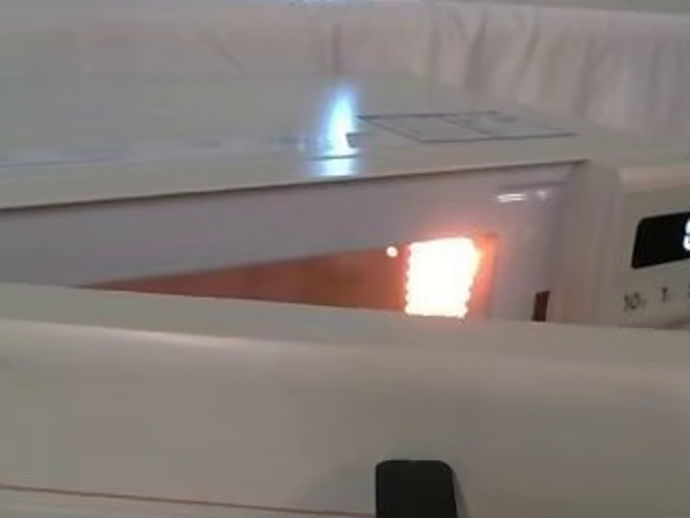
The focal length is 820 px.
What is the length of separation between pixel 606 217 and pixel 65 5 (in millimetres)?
371

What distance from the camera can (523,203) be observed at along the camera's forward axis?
1.138ft

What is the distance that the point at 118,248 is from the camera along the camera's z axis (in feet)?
0.865

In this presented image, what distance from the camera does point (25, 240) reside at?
9.77 inches

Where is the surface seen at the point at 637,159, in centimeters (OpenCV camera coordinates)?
(13.1, -4.4, 36.1)

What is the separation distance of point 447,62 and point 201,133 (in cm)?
36.9

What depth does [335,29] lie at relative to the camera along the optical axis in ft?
2.029

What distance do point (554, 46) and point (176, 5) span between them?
0.352 metres

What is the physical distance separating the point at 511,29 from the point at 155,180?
1.642 ft

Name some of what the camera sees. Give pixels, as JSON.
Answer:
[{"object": "door", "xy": [112, 401]}]

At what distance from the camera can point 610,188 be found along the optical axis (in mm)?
343

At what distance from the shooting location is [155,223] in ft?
0.879

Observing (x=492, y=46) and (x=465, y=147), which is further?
(x=492, y=46)

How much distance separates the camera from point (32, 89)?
0.449 m

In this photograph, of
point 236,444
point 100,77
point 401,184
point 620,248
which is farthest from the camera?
point 100,77

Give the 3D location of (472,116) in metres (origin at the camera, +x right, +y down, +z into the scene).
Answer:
(0.070, -0.078, 0.444)

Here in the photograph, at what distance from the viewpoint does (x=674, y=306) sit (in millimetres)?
385

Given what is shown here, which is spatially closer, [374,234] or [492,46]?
[374,234]
